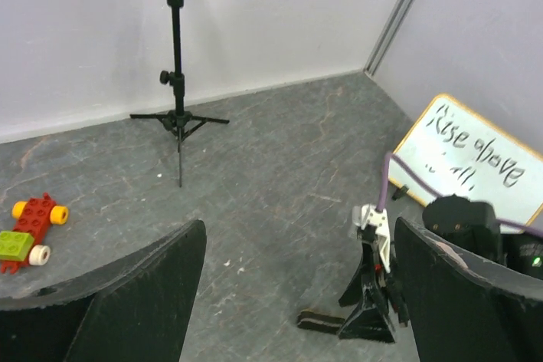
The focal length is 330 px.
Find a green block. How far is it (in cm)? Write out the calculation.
Location: (12, 245)
Endpoints: (10, 260), (13, 231)
Span in pixels = √((13 - 10)² + (260 - 231)²) = 29 px
Physical span ≈ 3.6 cm
Depth = focal length × physical span / span in pixels = 330 × 3.6 / 29 = 41.0 cm
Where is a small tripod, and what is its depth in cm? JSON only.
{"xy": [179, 116], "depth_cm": 58.0}
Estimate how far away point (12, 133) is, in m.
0.55
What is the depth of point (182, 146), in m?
0.63
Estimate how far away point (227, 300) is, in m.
0.50
